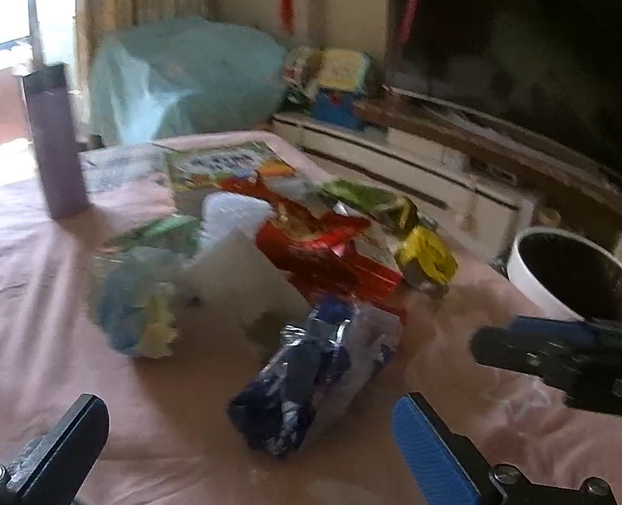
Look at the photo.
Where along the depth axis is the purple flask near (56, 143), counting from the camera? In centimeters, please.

35

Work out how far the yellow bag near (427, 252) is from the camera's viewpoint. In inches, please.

12

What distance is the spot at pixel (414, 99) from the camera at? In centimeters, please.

145

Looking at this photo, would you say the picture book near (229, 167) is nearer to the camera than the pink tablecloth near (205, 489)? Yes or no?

no

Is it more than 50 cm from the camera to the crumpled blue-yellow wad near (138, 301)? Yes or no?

no

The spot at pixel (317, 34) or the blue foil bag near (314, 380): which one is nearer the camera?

blue foil bag near (314, 380)

